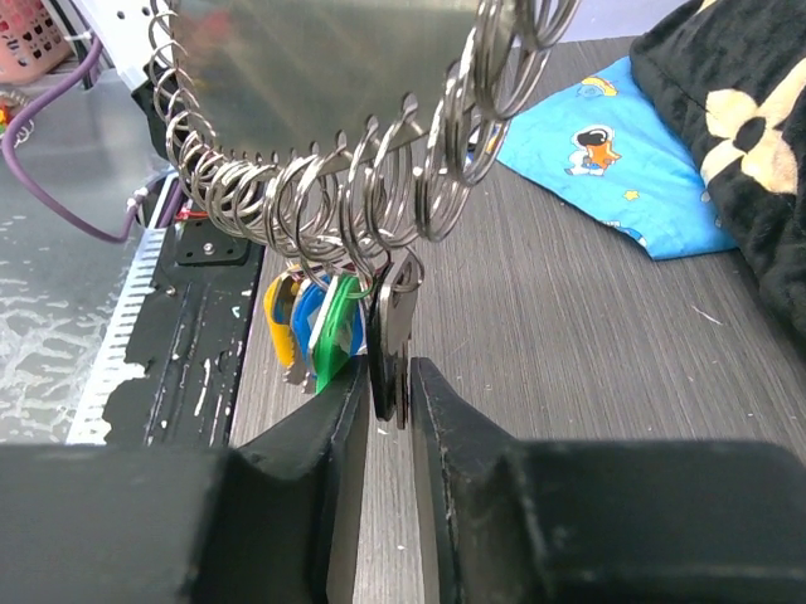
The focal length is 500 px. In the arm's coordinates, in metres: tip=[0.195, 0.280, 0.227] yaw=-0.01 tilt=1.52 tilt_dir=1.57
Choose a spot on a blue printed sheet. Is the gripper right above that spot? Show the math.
Blue printed sheet: at (595, 144)
Going straight down, the gripper lands at: (409, 532)
Error right in the picture ≈ 0.194 m
Error up in the picture ≈ 0.361 m
Picture right, in the arm's axes = (cos(yaw), sin(yaw)) = (cos(-0.01), sin(-0.01)) = (1.000, -0.010)
Picture up, in the arm's axes = (-sin(yaw), cos(yaw)) = (0.010, 1.000)
Move = error right × picture right + error up × picture up = 0.194 × (1.000, -0.010) + 0.361 × (0.010, 1.000) = (0.198, 0.359) m
Goal = tip + move = (0.195, 0.280) + (0.198, 0.359) = (0.393, 0.639) m
Distance to move = √(0.198² + 0.359²) = 0.410 m
Lined up (within 0.02 m)? 0.410 ≥ 0.02, so no
